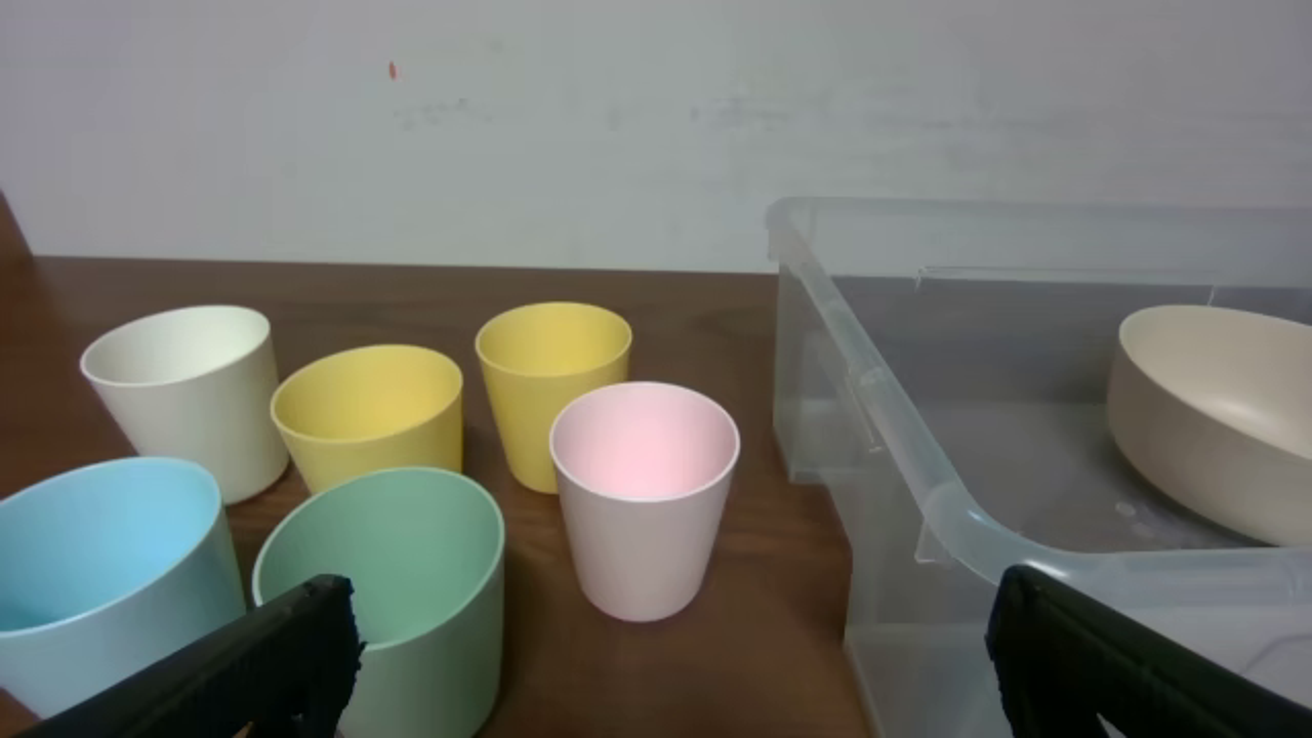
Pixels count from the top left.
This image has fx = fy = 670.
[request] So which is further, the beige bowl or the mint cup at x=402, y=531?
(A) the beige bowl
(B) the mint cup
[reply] (A)
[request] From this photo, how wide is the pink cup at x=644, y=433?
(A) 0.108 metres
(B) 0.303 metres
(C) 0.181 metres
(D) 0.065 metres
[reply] (D)
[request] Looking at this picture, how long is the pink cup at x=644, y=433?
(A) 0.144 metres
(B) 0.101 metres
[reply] (B)
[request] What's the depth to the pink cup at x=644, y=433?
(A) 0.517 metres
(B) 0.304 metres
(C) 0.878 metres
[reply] (B)
